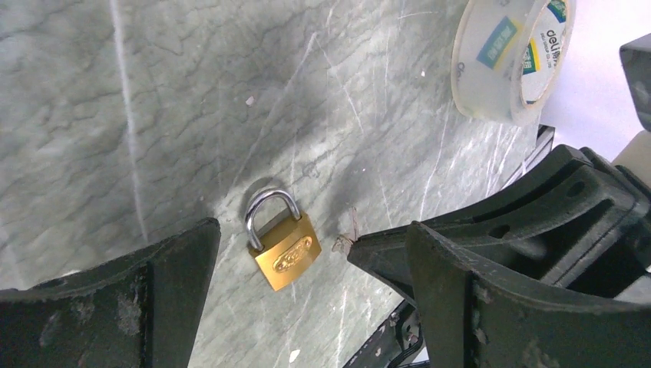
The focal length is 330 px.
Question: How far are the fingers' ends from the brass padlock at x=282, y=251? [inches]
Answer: Approx. 1.4 inches

